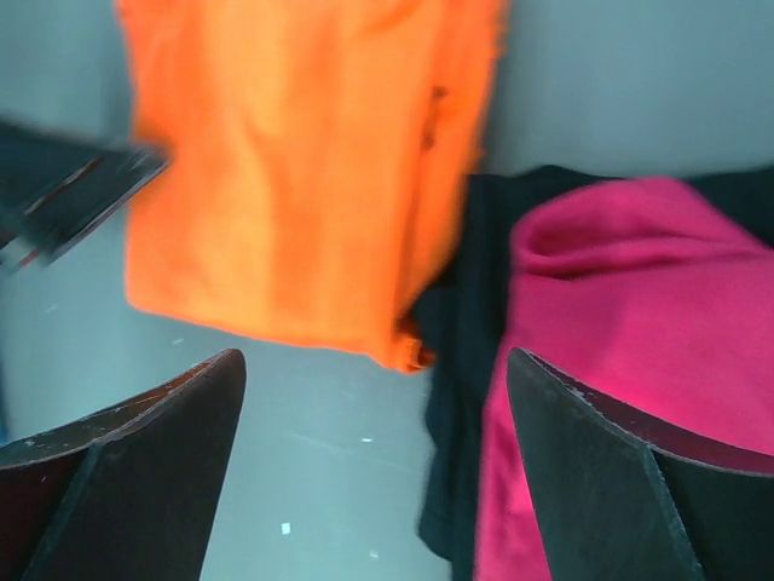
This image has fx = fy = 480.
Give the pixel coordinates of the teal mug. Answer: I can't see the teal mug here.
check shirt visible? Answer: no
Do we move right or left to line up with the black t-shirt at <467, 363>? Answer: right
